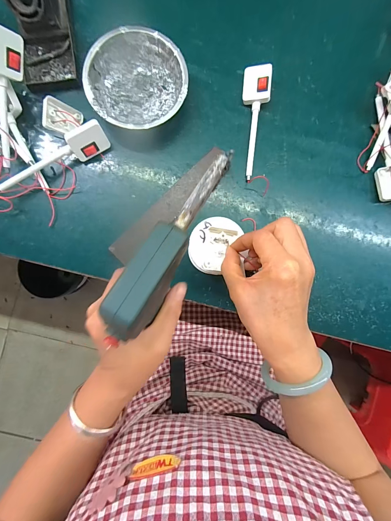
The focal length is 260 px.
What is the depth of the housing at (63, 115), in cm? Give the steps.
Opposite edges: (43, 100), (83, 122)
Actual span ≈ 6.0 cm
Apparent span = √((83 - 43)² + (122 - 100)²) = 46 px
Depth = focal length × actual span / apparent span = 260 × 6.0 / 46 = 33.9 cm
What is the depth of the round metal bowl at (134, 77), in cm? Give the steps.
Opposite edges: (81, 77), (188, 77)
Actual span ≈ 14.2 cm
Apparent span = 188 - 81 = 107 px
Depth = focal length × actual span / apparent span = 260 × 14.2 / 107 = 34.5 cm
